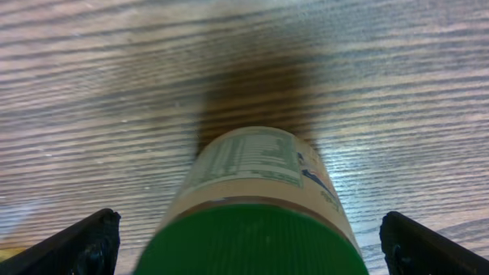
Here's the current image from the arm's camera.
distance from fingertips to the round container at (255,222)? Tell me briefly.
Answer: The gap between the jaw tips and the round container at (255,222) is about 36 millimeters.
